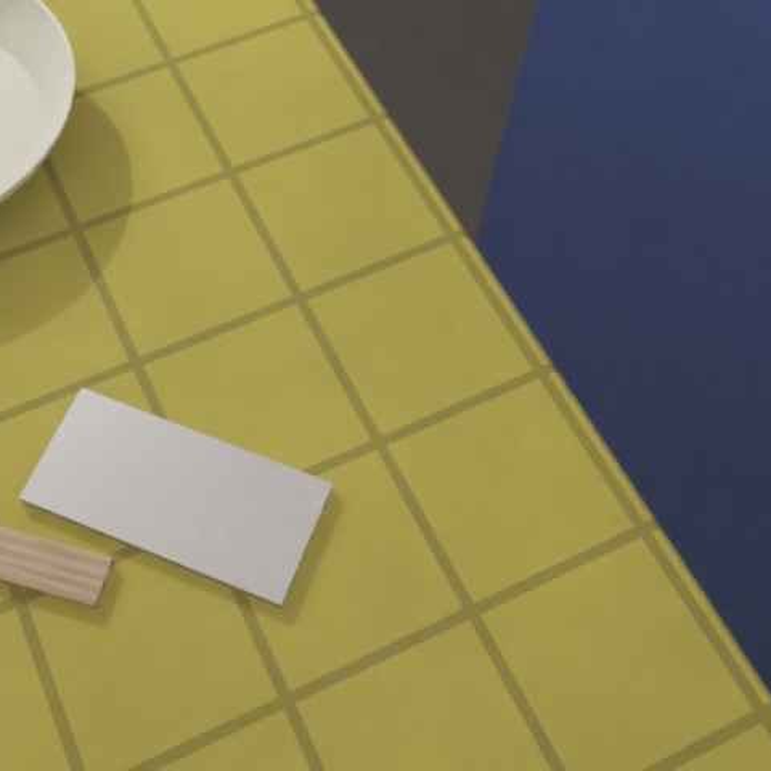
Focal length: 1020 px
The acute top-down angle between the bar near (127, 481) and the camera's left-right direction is 20 degrees.
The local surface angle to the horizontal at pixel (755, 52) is 90 degrees.
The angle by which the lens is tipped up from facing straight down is 27 degrees.
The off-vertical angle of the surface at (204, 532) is 90 degrees.
